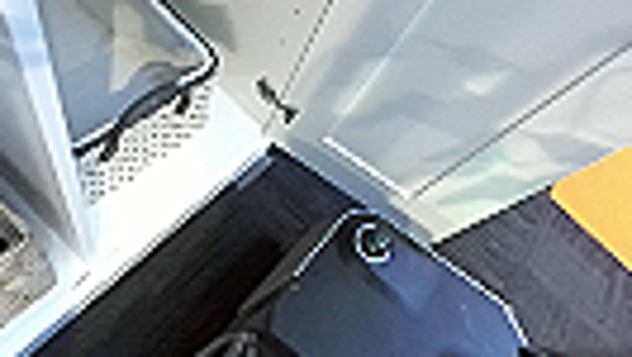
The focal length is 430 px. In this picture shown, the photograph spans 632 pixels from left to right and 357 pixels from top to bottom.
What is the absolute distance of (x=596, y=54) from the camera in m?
0.47

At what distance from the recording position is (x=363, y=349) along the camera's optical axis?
526 mm

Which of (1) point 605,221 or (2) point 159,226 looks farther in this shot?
(1) point 605,221

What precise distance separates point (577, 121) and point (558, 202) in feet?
2.58

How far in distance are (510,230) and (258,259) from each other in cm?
66.6

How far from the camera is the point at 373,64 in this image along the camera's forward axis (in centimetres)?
63.2

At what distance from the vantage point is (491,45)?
20.72 inches

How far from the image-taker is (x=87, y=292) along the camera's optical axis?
0.63m

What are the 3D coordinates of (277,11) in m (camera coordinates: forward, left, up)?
(0.654, 0.059, 0.258)

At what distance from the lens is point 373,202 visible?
2.849ft

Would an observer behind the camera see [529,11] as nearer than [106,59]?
Yes

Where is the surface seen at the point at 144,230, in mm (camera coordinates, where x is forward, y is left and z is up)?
(704, 286, -87)

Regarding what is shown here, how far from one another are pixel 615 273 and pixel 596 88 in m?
0.91

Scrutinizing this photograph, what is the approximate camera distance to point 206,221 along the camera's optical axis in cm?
81.8

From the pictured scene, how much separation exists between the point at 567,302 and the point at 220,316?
2.783 feet

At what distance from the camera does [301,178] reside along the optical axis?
940mm

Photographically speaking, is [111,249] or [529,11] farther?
[111,249]
